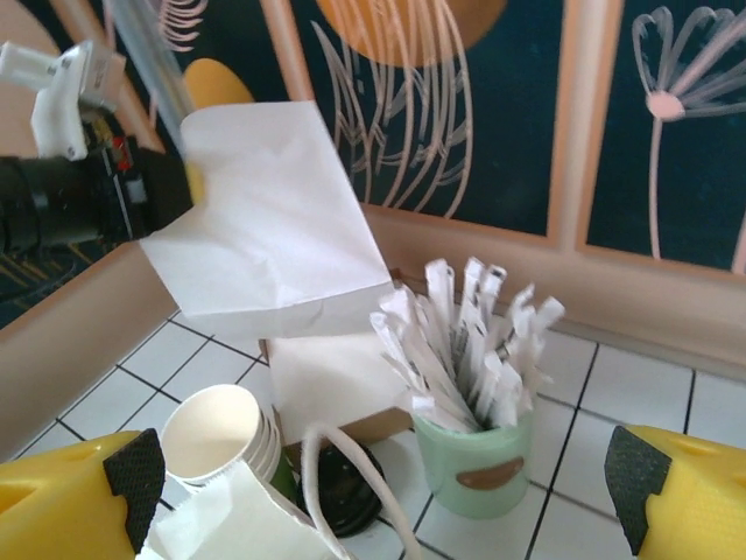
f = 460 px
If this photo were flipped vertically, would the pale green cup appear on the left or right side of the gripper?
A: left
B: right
B
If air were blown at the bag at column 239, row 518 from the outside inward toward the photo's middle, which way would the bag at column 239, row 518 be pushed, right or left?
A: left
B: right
B
